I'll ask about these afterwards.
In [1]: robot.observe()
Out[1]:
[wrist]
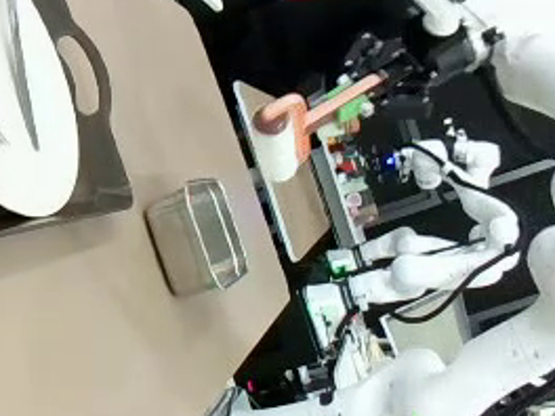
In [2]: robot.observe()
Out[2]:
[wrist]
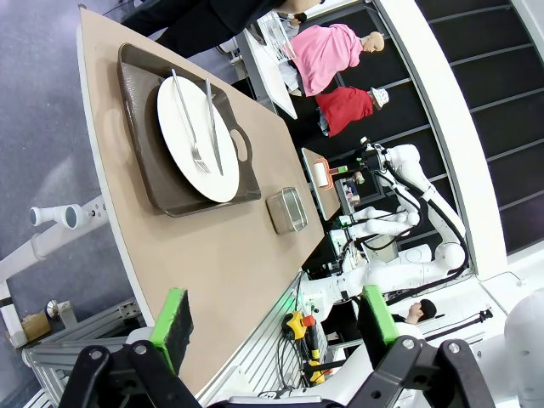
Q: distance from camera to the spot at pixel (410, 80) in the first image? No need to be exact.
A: 88 cm
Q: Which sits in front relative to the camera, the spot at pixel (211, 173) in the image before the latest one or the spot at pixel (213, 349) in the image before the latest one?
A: the spot at pixel (213, 349) in the image before the latest one
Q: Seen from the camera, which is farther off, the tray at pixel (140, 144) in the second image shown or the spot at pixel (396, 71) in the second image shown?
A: the spot at pixel (396, 71) in the second image shown
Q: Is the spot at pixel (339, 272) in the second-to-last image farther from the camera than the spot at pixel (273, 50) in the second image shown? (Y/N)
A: Y
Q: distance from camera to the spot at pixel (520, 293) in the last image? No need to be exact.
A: 317 cm
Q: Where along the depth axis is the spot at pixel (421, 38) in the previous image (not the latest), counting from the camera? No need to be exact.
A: 87 cm
